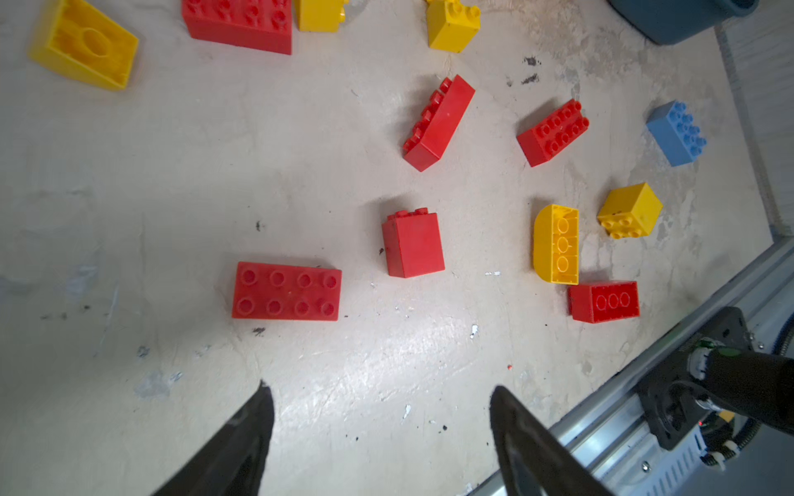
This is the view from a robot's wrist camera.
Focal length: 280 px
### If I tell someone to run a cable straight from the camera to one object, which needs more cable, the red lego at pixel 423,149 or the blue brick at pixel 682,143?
The blue brick.

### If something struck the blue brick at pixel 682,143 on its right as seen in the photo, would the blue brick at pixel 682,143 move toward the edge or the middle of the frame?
The middle.

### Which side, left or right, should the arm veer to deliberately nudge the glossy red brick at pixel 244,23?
Left.

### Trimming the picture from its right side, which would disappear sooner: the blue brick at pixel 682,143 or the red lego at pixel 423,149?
The blue brick.

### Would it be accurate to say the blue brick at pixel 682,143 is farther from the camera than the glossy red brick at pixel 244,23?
Yes.

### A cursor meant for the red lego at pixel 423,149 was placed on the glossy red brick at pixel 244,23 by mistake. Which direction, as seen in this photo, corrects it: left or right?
Right.

